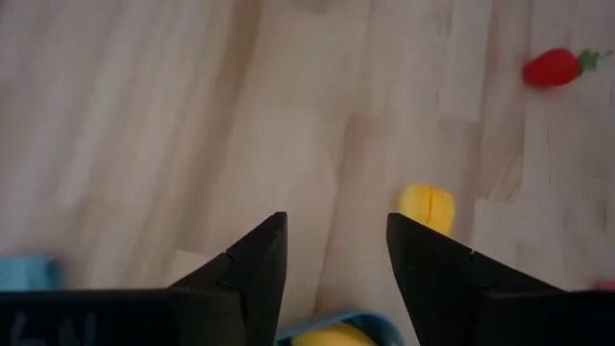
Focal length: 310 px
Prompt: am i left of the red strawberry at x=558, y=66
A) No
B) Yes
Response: B

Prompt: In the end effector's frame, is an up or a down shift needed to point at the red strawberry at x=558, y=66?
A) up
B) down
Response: A

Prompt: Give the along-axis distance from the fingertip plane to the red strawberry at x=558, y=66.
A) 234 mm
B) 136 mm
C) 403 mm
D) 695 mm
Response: A

